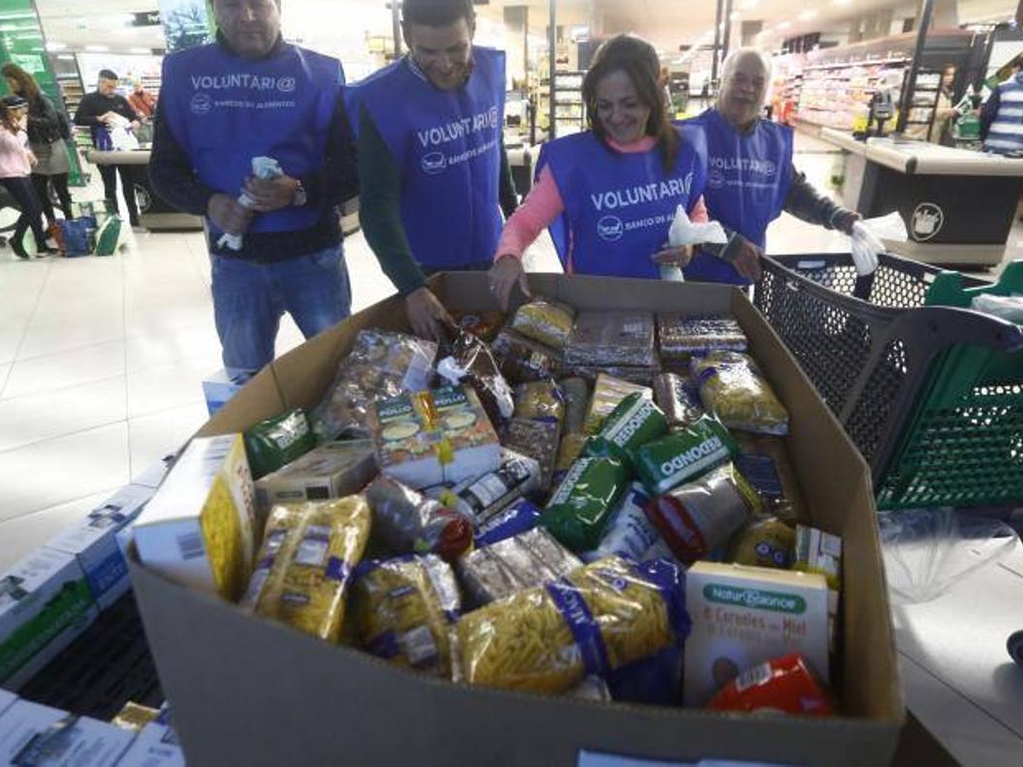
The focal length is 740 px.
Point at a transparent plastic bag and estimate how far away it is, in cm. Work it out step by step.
Pixel: (938, 549)
Edge pixels: (883, 560), (1015, 535)
Span in pixels = sqrt((1015 - 883)^2 + (560 - 535)^2) = 134 px
Actual span ≈ 25.4 cm
Distance from the camera = focal length * actual span / span in pixels = 740 * 25.4 / 134 = 140.3 cm
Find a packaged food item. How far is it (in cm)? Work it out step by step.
Pixel: (574, 626)
Edge pixels: (461, 661), (682, 591)
Span in pixels = sqrt((682 - 461)^2 + (661 - 591)^2) = 232 px
Actual span ≈ 24.5 cm
Distance from the camera = focal length * actual span / span in pixels = 740 * 24.5 / 232 = 78.1 cm
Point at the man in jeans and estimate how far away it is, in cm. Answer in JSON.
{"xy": [222, 150], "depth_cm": 186.3}
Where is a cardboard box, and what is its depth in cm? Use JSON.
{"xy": [15, 621], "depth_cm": 122.9}
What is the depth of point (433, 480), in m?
1.054
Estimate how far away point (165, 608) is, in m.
0.707
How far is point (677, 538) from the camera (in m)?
0.950
